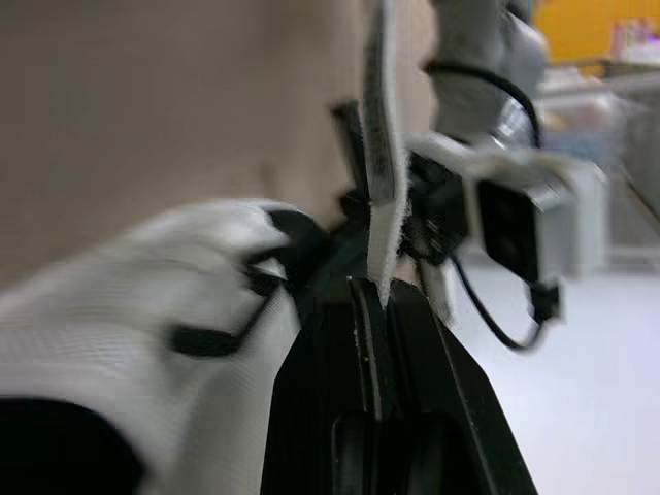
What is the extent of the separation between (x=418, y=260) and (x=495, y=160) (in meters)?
0.058

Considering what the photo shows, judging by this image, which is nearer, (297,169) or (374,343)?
(374,343)

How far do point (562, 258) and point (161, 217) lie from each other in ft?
0.489

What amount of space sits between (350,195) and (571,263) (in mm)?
109

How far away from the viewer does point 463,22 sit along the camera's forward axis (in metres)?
0.237

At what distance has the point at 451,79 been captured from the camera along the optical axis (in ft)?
0.816

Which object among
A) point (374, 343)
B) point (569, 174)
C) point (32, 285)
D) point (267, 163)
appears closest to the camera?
point (374, 343)

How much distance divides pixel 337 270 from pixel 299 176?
82mm

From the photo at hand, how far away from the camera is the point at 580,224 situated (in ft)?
0.491

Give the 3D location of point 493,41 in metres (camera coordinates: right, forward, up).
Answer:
(0.093, 0.231, 0.120)

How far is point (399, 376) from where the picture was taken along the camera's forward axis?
63 millimetres

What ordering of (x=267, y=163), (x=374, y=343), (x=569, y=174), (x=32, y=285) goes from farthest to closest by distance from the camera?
(x=267, y=163), (x=569, y=174), (x=32, y=285), (x=374, y=343)

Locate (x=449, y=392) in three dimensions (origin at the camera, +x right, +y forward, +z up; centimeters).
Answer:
(1.7, 6.0, -2.1)

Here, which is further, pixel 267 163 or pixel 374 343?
pixel 267 163

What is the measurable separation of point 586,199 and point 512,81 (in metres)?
0.121

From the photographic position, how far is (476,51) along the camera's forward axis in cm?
23.6

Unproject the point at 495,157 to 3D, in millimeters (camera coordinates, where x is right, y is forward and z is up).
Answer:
(72, 178, 41)

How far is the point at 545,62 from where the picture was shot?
245 millimetres

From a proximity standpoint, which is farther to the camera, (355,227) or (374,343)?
(355,227)

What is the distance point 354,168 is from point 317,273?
0.221ft

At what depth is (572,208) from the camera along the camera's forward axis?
0.148 m

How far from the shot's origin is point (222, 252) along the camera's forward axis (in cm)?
12.4

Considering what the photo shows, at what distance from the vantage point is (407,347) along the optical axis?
0.066 m
